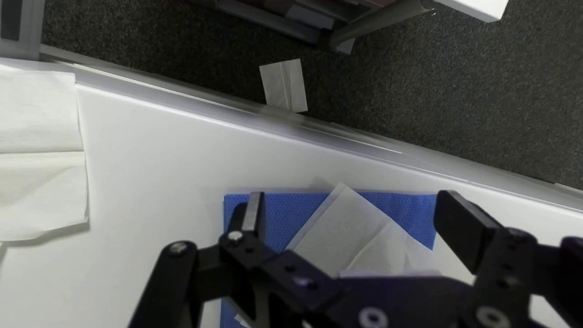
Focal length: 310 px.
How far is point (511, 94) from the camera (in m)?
1.36
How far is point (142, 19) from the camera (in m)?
1.06
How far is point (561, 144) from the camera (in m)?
1.46
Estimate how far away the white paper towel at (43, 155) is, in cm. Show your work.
Actual size: about 15.3 cm
Edge pixels: (43, 71), (43, 233)
Size in pixels = 233 - 71 = 162 px
Depth = focal length * actual size / size in pixels = 310 * 15.3 / 162 = 29.3 cm
